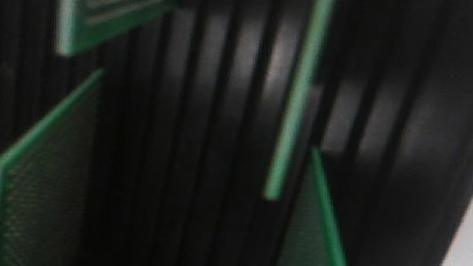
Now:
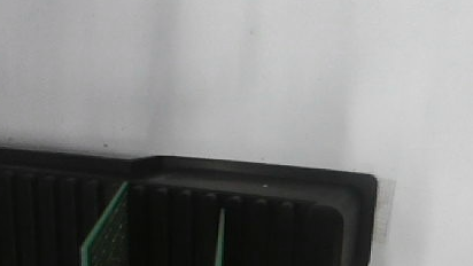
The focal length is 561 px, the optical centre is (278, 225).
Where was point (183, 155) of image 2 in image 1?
out of view
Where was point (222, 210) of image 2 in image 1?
out of view
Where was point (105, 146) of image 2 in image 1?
out of view
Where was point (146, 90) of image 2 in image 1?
out of view
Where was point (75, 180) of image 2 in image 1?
out of view
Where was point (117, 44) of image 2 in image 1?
out of view
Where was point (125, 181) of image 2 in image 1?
out of view
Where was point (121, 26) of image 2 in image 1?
out of view
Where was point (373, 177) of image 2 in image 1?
out of view
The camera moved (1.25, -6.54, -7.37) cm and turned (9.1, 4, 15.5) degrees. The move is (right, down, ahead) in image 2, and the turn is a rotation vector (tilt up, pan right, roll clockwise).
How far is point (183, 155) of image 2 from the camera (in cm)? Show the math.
Same point in image 1: out of view, so can't triangulate
Depth ≈ 23.9 cm
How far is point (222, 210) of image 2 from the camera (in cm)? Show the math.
Same point in image 1: out of view, so can't triangulate
Depth ≈ 20.0 cm
